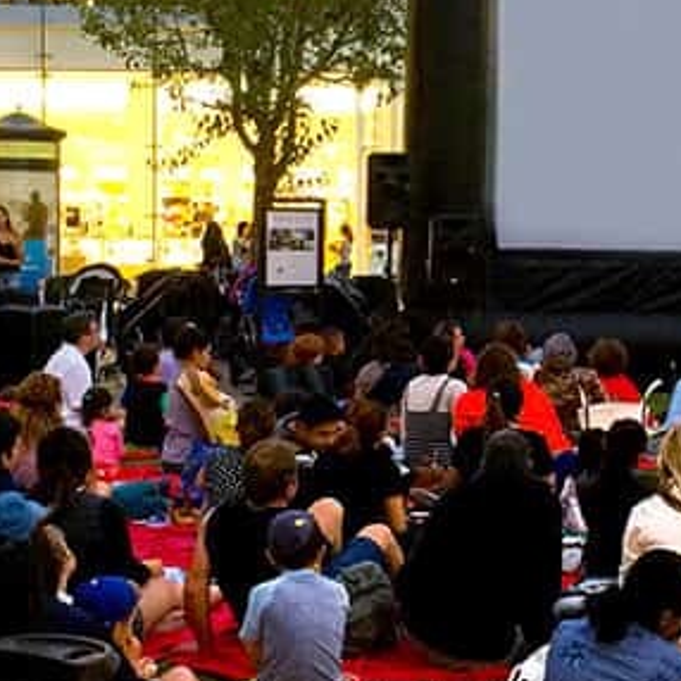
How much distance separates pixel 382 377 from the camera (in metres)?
11.0

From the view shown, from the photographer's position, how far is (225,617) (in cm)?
766

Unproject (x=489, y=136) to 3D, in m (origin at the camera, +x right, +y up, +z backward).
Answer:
(1.26, 1.73, -14.71)

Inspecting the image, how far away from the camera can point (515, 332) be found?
36.8 feet

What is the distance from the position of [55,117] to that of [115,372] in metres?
15.0

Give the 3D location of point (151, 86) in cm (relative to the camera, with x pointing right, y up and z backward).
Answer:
(-321, 433, -2997)

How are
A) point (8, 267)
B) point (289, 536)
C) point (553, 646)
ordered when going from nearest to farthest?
point (553, 646) → point (289, 536) → point (8, 267)

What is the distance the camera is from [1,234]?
20646 mm

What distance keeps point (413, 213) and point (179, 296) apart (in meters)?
3.05

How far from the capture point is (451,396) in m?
9.61

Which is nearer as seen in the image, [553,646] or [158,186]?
[553,646]

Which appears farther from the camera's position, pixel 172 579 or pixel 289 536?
pixel 172 579

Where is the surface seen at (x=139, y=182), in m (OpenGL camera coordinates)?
(-3.55, 2.81, -31.21)

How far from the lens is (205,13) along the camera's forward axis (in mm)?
22353

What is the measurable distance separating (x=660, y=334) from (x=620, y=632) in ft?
33.4

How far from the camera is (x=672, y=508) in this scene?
21.2 feet

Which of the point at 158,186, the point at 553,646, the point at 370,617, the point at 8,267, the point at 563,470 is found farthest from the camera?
the point at 158,186

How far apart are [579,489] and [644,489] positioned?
1.00ft

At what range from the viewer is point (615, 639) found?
476cm

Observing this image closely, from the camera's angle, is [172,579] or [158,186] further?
[158,186]

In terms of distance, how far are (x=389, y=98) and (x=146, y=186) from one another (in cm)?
726

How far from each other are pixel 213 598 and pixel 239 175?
2374cm

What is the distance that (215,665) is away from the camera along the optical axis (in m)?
6.96
